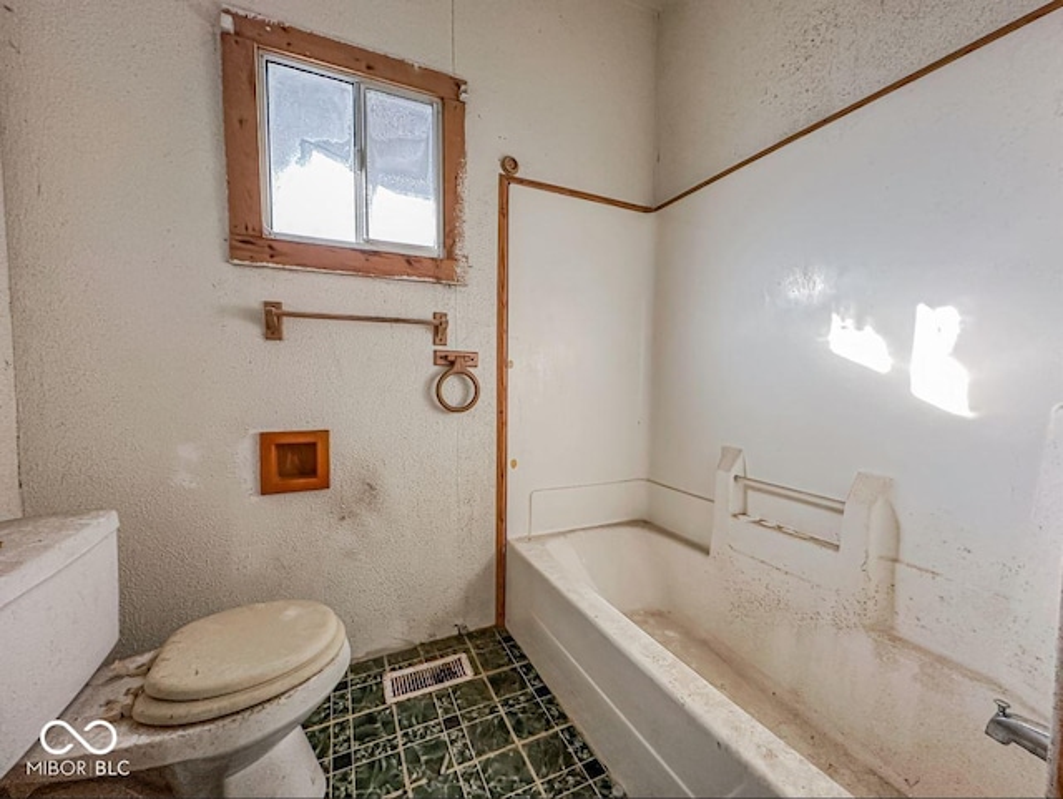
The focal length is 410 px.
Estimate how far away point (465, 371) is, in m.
1.676
